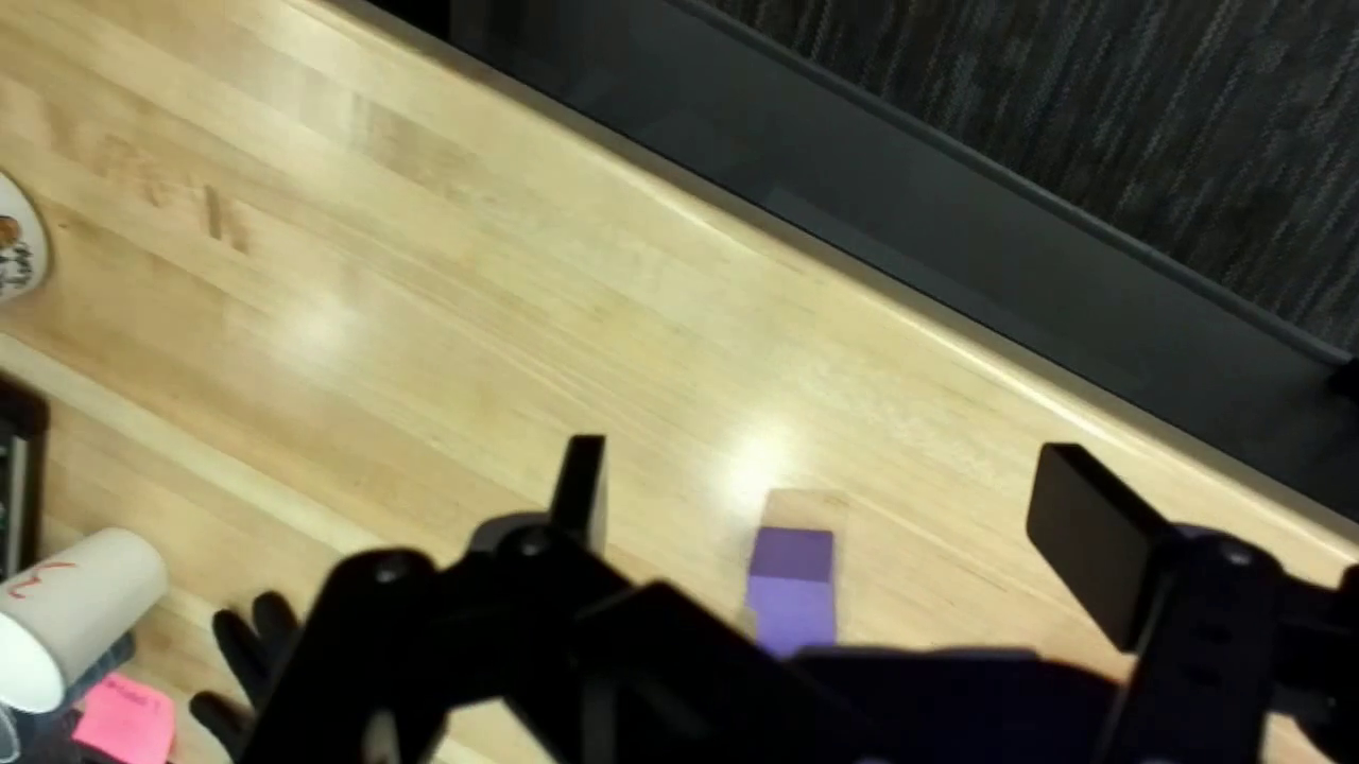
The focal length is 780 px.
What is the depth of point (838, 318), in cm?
33.1
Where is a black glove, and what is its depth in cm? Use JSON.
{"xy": [252, 650], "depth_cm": 50.6}
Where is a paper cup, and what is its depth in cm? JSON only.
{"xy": [82, 595], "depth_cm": 46.1}
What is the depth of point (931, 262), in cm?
129.9
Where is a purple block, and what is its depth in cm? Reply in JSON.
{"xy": [790, 587], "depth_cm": 34.6}
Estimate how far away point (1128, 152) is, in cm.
117.9
